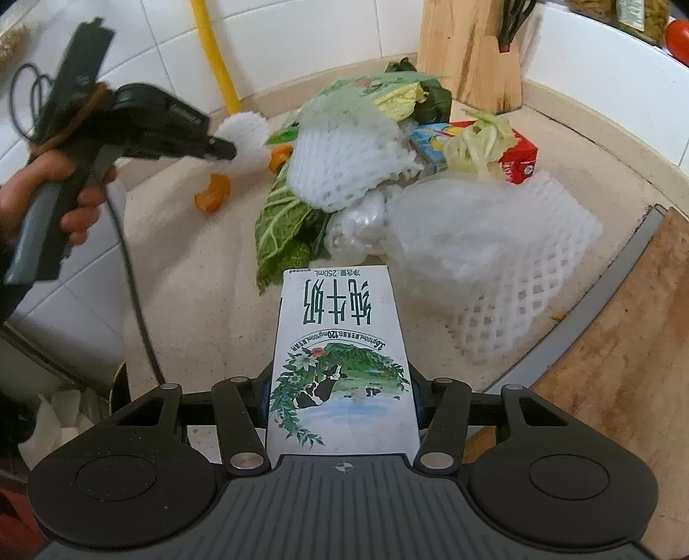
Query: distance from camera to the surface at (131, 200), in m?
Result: 0.333
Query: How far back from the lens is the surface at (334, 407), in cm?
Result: 9.0
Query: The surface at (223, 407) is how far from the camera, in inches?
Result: 3.0
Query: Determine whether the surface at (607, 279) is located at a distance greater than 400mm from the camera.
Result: nope
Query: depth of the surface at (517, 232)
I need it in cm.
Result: 13.5
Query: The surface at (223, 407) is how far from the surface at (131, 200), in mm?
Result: 380
